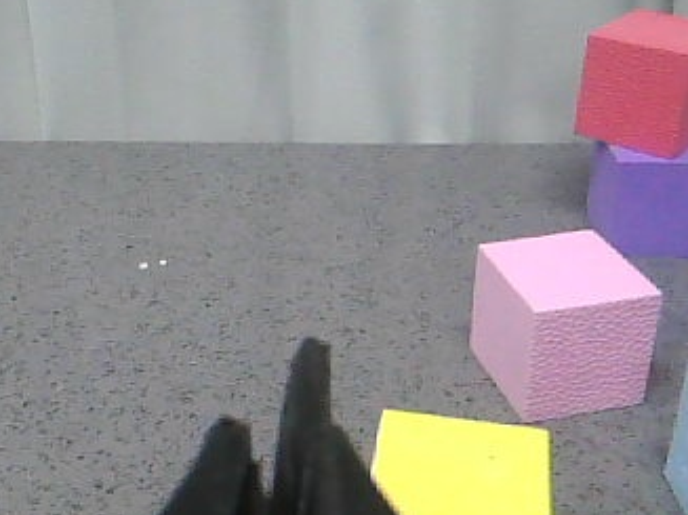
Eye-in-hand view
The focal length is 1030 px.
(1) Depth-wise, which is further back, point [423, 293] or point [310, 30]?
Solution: point [310, 30]
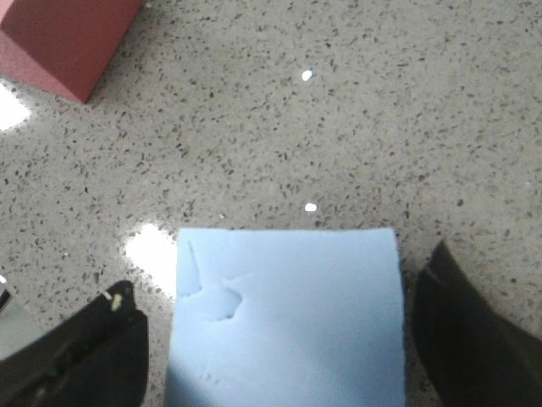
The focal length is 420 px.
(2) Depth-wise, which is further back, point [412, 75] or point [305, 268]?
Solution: point [412, 75]
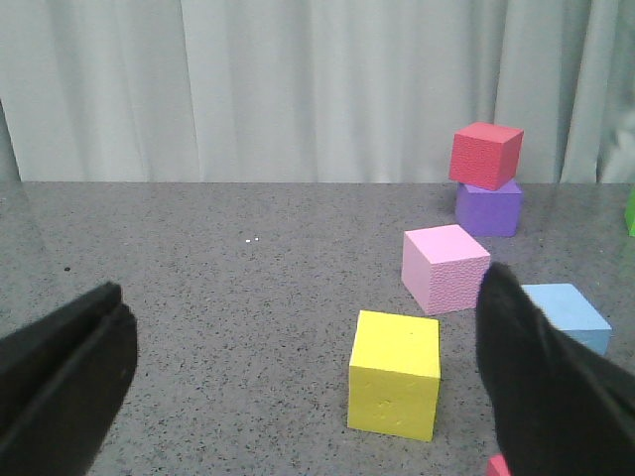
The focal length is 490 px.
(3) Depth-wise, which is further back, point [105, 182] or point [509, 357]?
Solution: point [105, 182]
